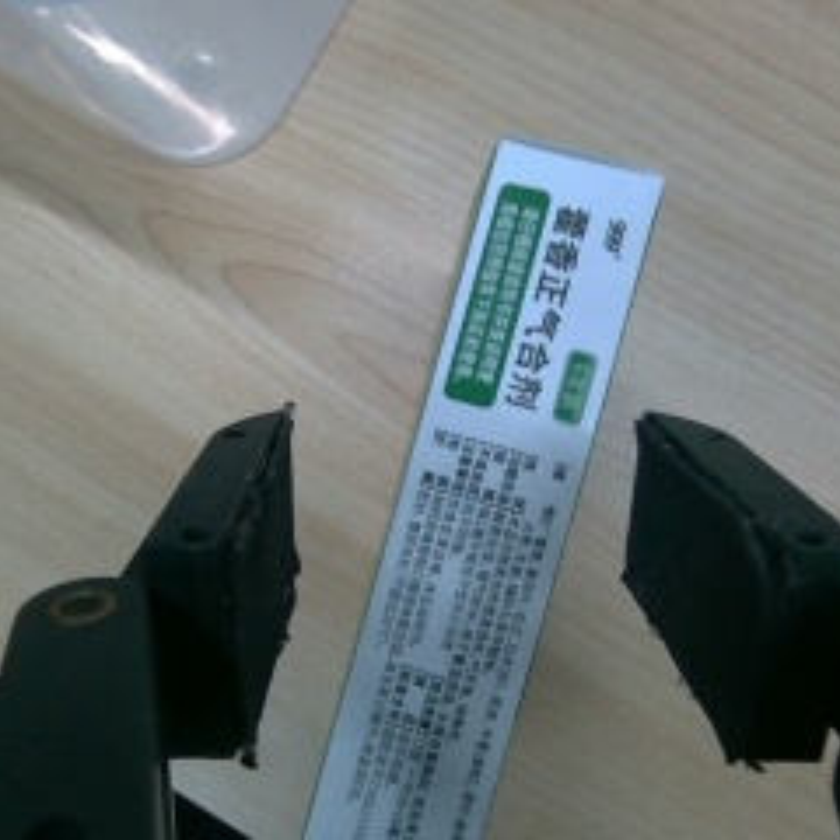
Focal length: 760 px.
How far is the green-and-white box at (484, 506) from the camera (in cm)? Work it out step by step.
True size ≈ 2.6 cm
Endpoints: (402, 484), (568, 530)
Size in the image = sqrt((568 - 402)^2 + (530 - 484)^2) = 172 px
Depth = focal length * true size / size in the image = 760 * 2.6 / 172 = 11.5 cm
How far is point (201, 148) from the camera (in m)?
0.22
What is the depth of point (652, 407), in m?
0.21
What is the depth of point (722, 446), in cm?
9.2
